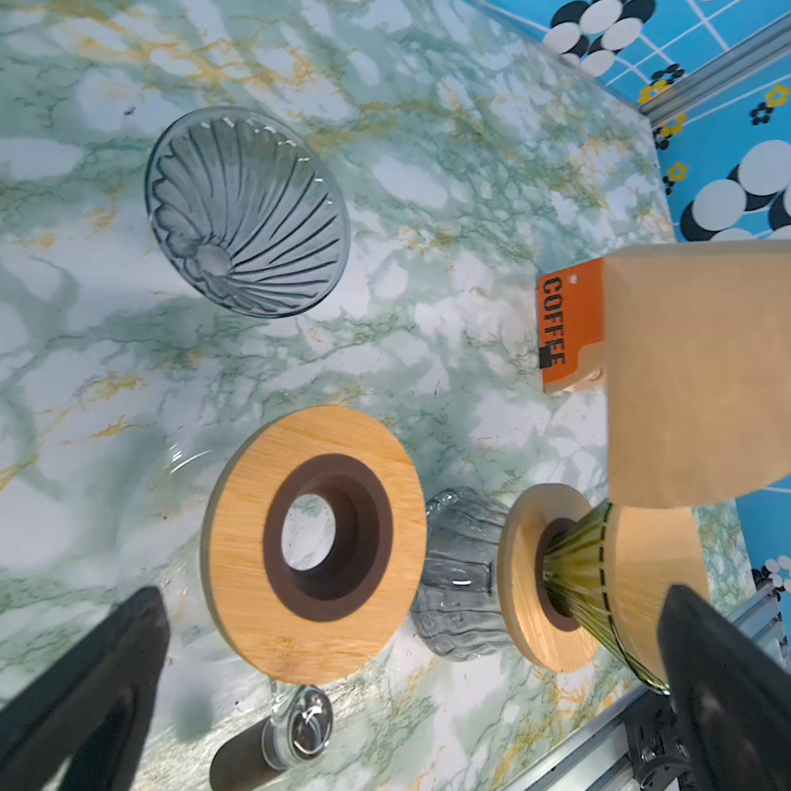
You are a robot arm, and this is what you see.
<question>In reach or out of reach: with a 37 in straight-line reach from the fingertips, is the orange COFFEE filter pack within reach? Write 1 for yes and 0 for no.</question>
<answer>1</answer>
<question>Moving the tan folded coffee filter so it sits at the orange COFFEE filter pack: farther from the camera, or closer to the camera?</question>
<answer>farther</answer>
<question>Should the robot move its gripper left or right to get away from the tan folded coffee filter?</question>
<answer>left</answer>
